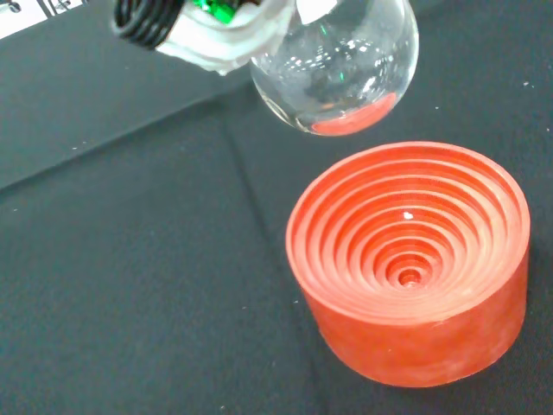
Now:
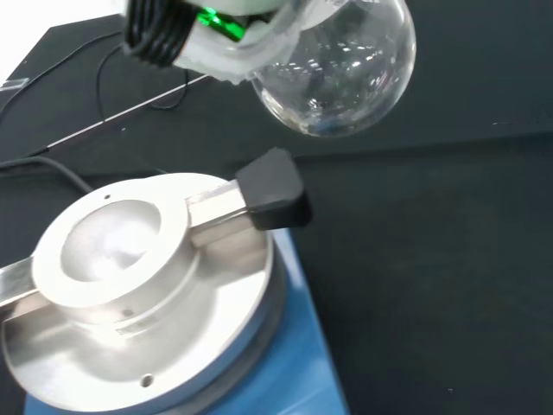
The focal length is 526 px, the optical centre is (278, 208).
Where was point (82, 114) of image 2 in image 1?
out of view
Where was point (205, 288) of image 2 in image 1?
out of view
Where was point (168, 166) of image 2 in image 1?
out of view
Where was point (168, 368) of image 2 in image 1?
out of view
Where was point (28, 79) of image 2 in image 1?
out of view
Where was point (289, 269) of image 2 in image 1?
out of view
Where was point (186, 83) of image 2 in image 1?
out of view
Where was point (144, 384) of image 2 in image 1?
out of view
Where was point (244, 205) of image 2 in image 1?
out of view
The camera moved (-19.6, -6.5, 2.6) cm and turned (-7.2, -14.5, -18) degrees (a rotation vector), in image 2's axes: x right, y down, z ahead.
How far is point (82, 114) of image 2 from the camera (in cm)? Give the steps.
Match in image 1: out of view, so can't triangulate
Depth by eye: about 57.5 cm
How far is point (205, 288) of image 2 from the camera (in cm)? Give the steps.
Match in image 1: out of view, so can't triangulate
Depth by eye: about 24.7 cm
